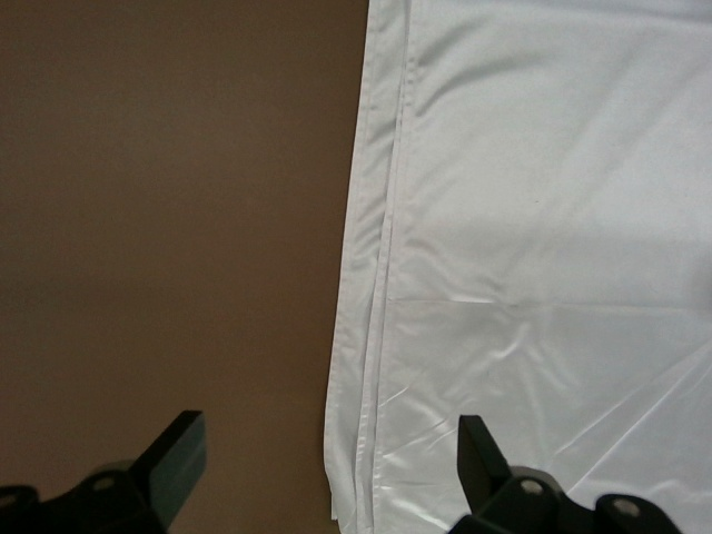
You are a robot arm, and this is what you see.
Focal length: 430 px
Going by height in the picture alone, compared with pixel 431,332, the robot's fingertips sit lower.
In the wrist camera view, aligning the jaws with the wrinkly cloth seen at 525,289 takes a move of 0.205m to the right and 0.011m up.
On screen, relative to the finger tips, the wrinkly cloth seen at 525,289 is higher.
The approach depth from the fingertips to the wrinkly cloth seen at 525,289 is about 0.345m.
